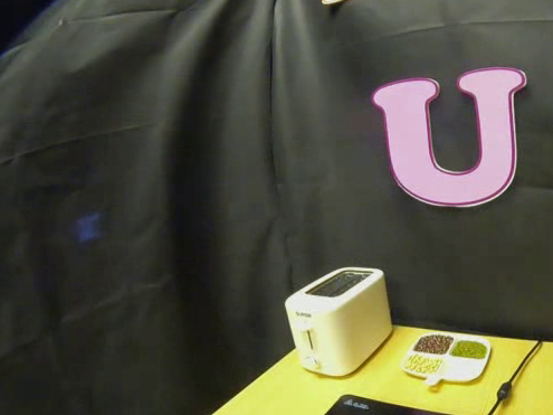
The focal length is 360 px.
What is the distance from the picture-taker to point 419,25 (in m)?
0.604

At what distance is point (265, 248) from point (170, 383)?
1.397 ft

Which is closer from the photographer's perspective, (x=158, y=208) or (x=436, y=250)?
(x=436, y=250)

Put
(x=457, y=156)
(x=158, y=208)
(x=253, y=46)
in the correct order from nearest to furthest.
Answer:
(x=457, y=156) → (x=158, y=208) → (x=253, y=46)

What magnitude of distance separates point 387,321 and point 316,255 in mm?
249

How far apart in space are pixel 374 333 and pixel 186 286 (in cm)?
43.3

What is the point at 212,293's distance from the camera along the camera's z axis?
2.664ft

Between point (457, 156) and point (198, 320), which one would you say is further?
point (198, 320)

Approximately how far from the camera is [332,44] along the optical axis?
76.6 centimetres

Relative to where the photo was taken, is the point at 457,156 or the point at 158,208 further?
the point at 158,208

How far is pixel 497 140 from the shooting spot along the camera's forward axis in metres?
0.516

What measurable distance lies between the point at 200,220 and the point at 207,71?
40.5cm

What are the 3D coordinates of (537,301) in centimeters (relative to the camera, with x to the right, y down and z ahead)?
(46.1, 18.1, 49.0)

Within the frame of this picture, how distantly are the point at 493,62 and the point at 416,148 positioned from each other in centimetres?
23.9

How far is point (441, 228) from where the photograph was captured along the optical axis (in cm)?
62.2

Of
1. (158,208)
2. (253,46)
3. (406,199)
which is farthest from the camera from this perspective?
(253,46)

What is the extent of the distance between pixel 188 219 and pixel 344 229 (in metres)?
0.356

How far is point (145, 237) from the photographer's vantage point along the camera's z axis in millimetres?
737

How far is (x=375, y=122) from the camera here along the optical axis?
27.83 inches

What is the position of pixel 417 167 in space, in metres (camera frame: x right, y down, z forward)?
(0.260, -0.093, 0.645)

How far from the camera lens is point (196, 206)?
81.1cm

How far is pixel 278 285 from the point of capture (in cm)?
88.4

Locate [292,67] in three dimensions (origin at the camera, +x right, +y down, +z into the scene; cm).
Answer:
(-0.2, -39.5, 85.0)
